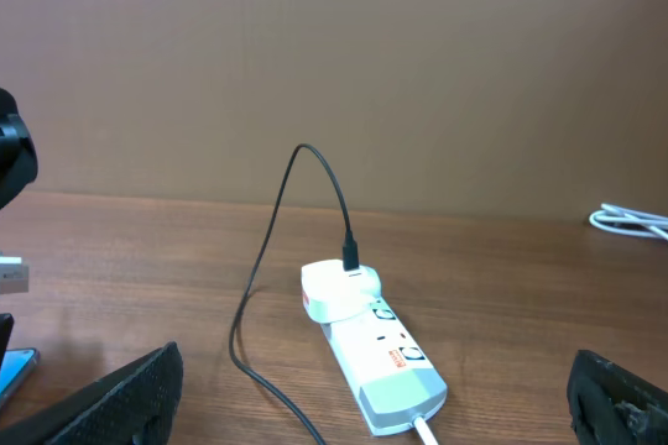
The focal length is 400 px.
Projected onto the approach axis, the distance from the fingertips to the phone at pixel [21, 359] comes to 17 centimetres.
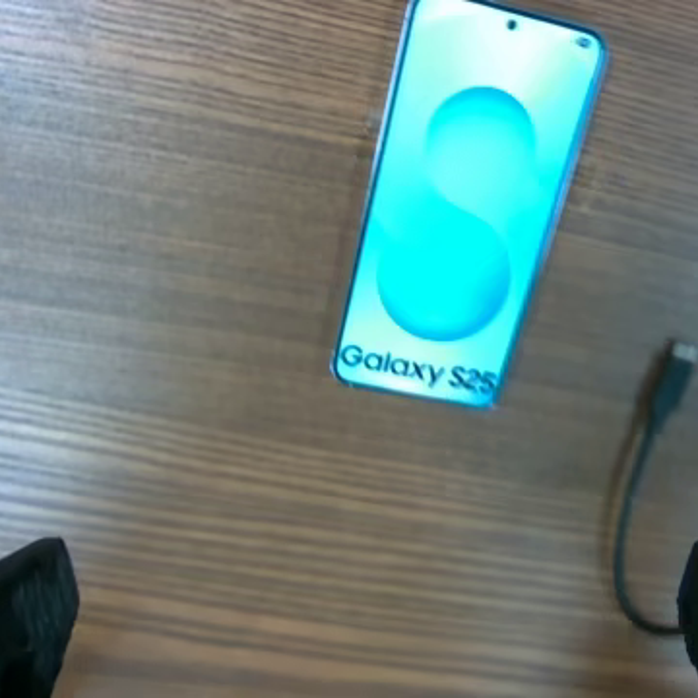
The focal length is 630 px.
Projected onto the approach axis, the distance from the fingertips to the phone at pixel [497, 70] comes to 17 centimetres.
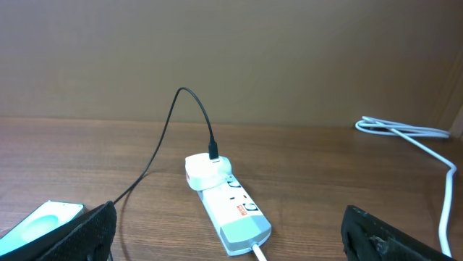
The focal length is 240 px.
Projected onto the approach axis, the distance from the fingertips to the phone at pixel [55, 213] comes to 18 centimetres.
